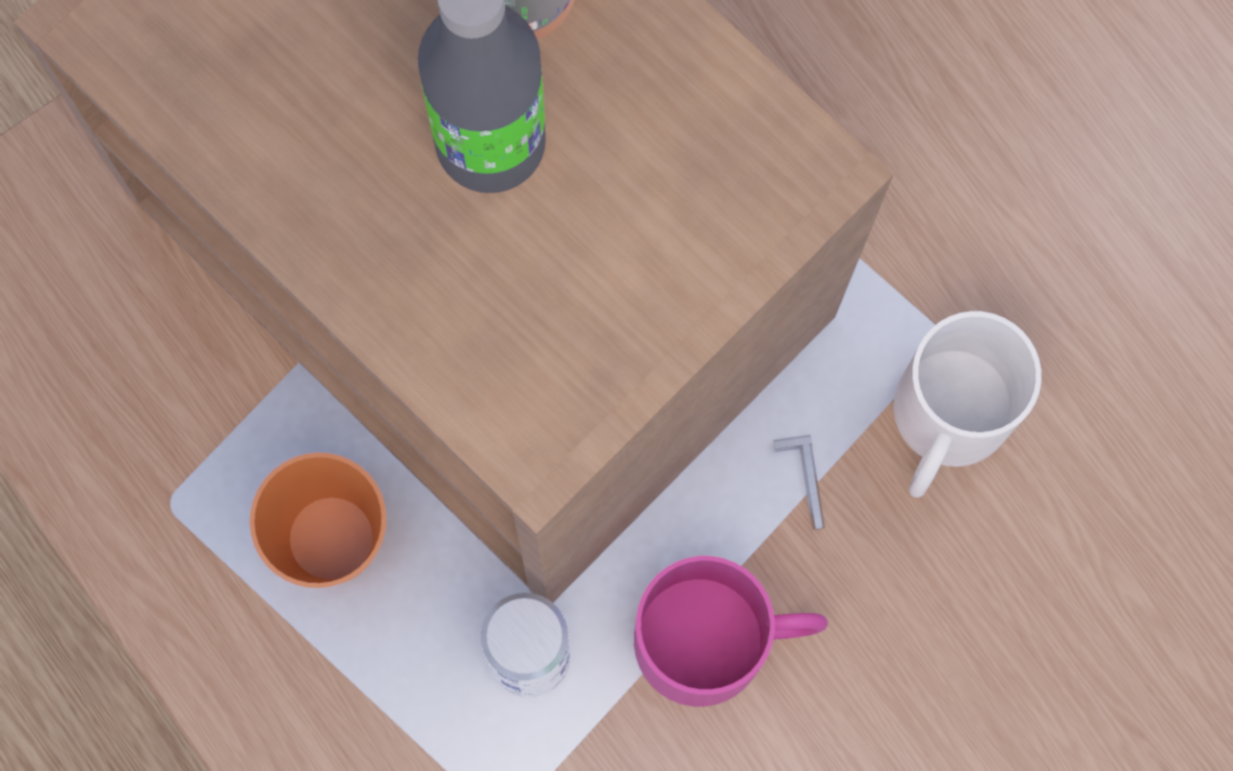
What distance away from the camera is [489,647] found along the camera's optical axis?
159.5cm

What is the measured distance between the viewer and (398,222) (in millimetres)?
1421

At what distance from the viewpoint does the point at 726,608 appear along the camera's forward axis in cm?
173.1

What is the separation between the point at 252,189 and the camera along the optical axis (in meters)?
1.424

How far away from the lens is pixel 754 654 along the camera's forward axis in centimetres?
172.5

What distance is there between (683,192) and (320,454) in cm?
35.6

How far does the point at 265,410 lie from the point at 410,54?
15.47 inches

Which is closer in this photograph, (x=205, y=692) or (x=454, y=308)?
(x=454, y=308)

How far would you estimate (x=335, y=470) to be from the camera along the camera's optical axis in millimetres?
1685

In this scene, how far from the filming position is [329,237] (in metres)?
1.419

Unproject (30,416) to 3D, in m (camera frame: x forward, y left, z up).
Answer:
(1.757, 0.388, -0.021)

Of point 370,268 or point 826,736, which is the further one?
point 826,736

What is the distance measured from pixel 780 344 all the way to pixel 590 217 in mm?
247

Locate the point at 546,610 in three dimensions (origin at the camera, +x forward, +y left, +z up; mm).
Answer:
(1599, 42, -135)

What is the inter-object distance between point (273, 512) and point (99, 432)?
146 mm

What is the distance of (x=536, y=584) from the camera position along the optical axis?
1656 millimetres
